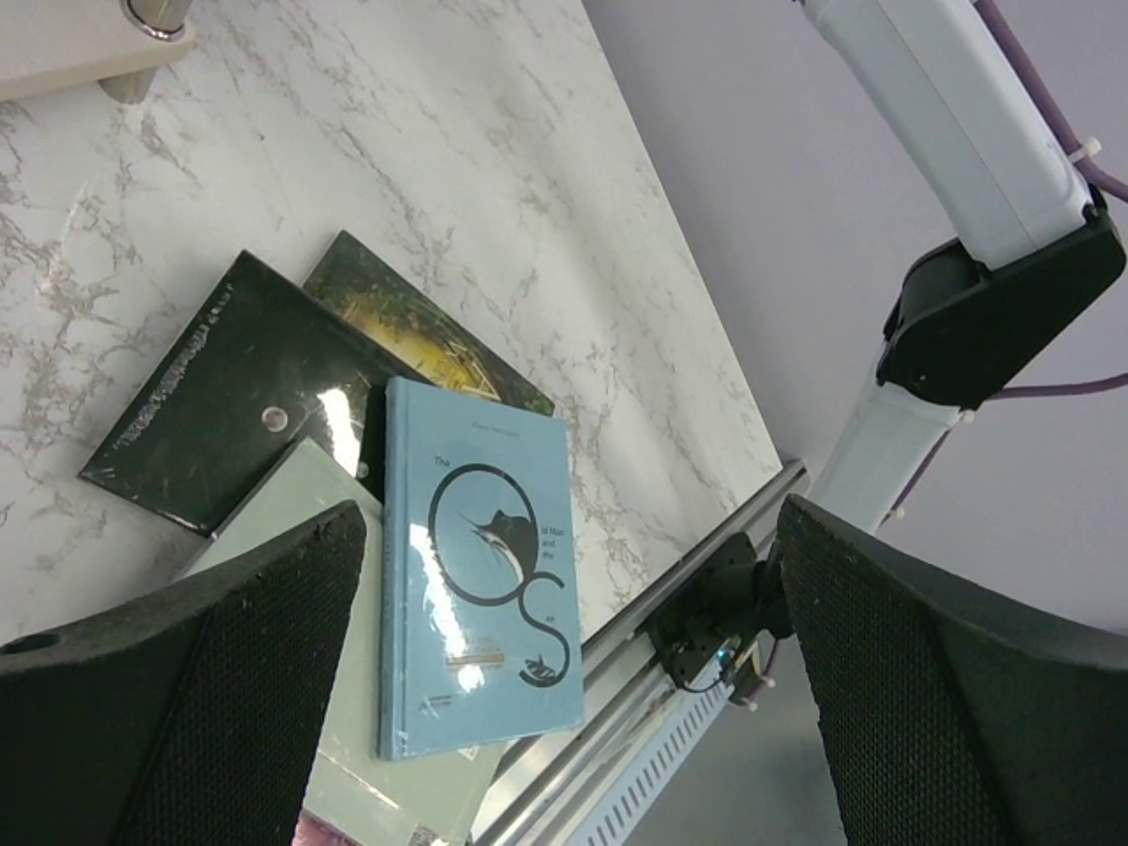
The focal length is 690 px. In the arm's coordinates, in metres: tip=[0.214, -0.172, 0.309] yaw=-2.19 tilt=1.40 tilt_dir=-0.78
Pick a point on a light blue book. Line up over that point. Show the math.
Light blue book: at (480, 554)
Going straight down, the gripper lands at: (172, 654)
Gap right in the image ≈ 0.147 m
Gap up in the image ≈ 0.069 m
Image right, in the arm's axes = (cos(yaw), sin(yaw)) = (cos(-2.19), sin(-2.19)) = (-0.580, -0.814)
Image up, in the arm's axes = (-sin(yaw), cos(yaw)) = (0.814, -0.580)
Move = gap right * image right + gap up * image up = 0.147 * (-0.580, -0.814) + 0.069 * (0.814, -0.580) = (-0.029, -0.160) m
Target = tip + move = (0.214, -0.172) + (-0.029, -0.160) = (0.185, -0.332) m
Distance to move = sqrt((-0.029)^2 + (-0.160)^2) = 0.163 m
Lined up to begin with (within 0.02 m)? 0.163 >= 0.02, so no
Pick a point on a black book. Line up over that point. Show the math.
Black book: at (268, 371)
Going straight down, the gripper lands at: (172, 654)
Gap right in the image ≈ 0.005 m
Gap up in the image ≈ 0.152 m
Image right, in the arm's axes = (cos(yaw), sin(yaw)) = (cos(-2.19), sin(-2.19)) = (-0.580, -0.814)
Image up, in the arm's axes = (-sin(yaw), cos(yaw)) = (0.814, -0.580)
Move = gap right * image right + gap up * image up = 0.005 * (-0.580, -0.814) + 0.152 * (0.814, -0.580) = (0.121, -0.092) m
Target = tip + move = (0.214, -0.172) + (0.121, -0.092) = (0.335, -0.264) m
Distance to move = sqrt(0.121^2 + (-0.092)^2) = 0.152 m
Lined up to begin with (within 0.02 m)? 0.152 >= 0.02, so no
